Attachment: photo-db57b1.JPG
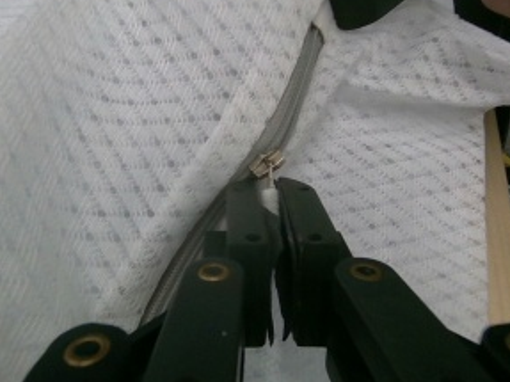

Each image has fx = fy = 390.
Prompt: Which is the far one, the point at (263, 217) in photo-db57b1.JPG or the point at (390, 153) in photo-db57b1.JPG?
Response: the point at (390, 153) in photo-db57b1.JPG

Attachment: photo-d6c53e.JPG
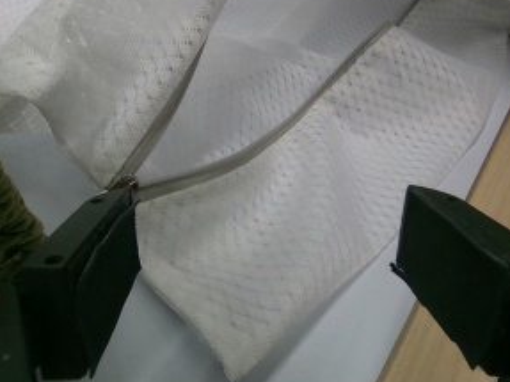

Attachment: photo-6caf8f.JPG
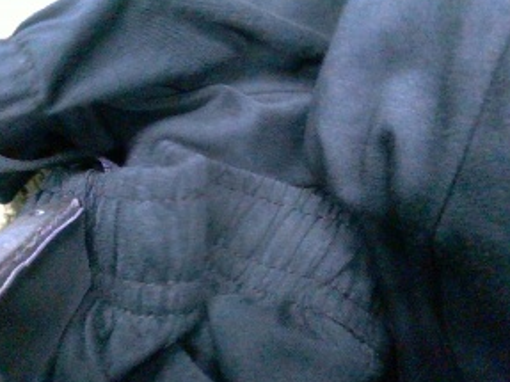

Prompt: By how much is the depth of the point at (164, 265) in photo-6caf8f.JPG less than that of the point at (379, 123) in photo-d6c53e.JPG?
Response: 0.155 m

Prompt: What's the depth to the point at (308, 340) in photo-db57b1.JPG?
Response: 0.073 m

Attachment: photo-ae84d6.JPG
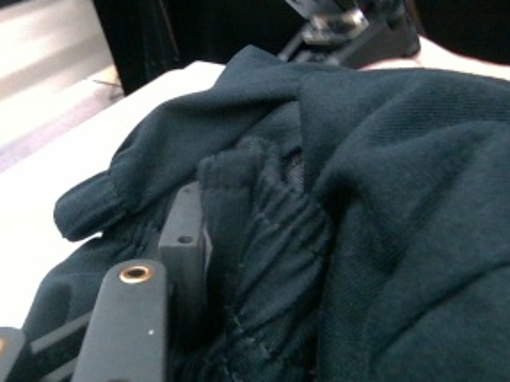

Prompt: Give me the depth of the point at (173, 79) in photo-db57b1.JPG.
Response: 0.112 m

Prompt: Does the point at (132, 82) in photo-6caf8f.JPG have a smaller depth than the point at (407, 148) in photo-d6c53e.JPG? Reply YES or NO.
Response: YES

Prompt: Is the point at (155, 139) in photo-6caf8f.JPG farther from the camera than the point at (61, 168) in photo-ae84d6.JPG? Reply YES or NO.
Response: NO

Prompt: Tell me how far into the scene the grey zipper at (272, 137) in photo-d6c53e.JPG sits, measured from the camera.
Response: 0.210 m

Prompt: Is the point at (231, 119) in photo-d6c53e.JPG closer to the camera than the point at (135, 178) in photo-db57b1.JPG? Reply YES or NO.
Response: NO

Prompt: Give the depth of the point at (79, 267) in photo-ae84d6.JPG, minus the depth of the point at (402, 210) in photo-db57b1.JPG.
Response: -0.052 m

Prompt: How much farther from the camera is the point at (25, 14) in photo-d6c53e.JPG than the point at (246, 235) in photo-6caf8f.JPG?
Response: 0.195 m

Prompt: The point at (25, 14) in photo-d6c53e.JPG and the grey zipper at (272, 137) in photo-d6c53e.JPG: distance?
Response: 0.227 m

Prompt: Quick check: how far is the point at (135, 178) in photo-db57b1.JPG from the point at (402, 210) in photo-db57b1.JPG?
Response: 0.100 m

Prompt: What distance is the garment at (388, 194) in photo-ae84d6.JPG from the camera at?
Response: 0.068 m

